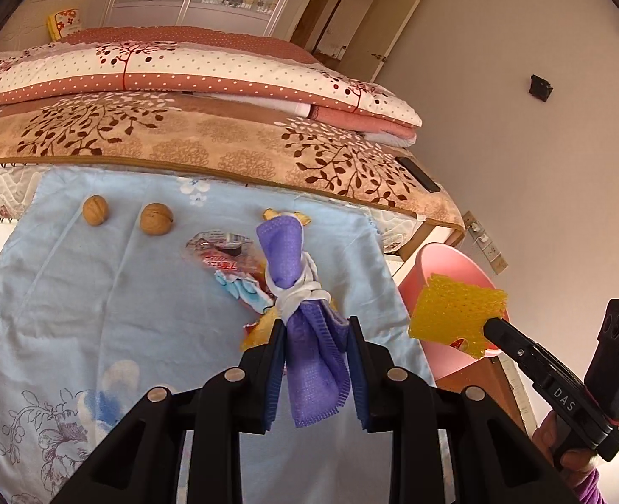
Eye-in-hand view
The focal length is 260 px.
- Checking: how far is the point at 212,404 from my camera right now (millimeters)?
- 60 millimeters
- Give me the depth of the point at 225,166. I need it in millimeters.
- 421 millimeters
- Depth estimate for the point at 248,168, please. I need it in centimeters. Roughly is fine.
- 44 centimeters
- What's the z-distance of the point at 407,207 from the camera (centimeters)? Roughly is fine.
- 59 centimeters
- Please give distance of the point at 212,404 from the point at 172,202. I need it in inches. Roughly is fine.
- 12 inches
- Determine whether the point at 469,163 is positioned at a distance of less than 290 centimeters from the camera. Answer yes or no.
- yes
